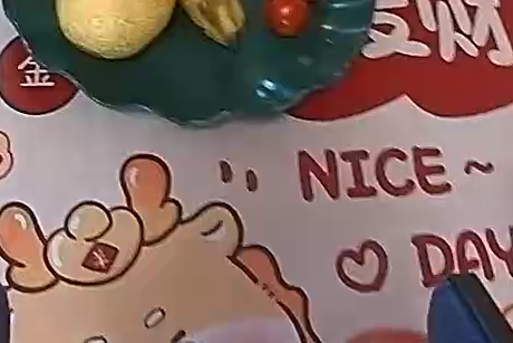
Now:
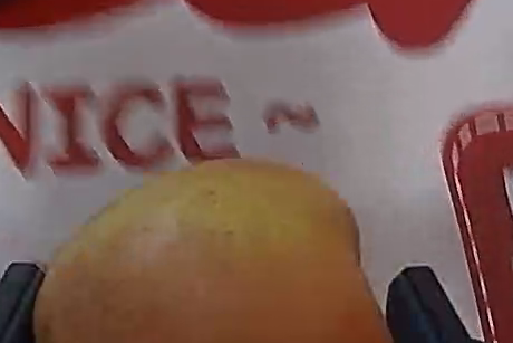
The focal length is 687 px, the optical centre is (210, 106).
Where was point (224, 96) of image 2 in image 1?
[440, 155]
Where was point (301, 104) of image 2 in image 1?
[484, 160]
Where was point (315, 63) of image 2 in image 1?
[489, 135]
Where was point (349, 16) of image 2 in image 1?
[506, 106]
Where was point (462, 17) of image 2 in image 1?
out of view
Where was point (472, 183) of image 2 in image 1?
out of view
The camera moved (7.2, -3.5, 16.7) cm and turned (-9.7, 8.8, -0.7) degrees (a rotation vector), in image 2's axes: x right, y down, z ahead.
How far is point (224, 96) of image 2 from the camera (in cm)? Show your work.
Match in image 1: (440, 155)
Lens distortion: too large to triangulate
Depth ≈ 25.1 cm
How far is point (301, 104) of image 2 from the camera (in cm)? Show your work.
Match in image 1: (484, 160)
Lens distortion: too large to triangulate
Depth ≈ 25.8 cm
